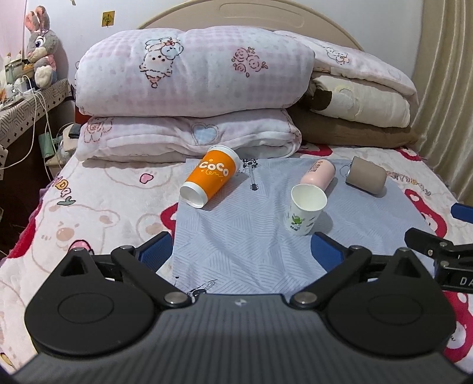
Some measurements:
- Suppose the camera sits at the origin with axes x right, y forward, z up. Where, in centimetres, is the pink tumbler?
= (18.7, 46.6, 1.7)
